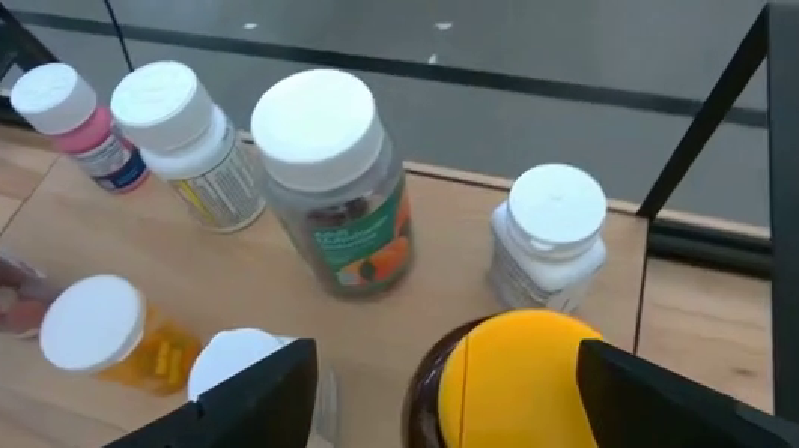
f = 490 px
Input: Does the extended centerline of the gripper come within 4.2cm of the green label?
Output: Yes.
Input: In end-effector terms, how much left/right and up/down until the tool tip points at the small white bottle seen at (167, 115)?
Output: Left 13cm and up 5cm.
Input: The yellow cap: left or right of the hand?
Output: Right.
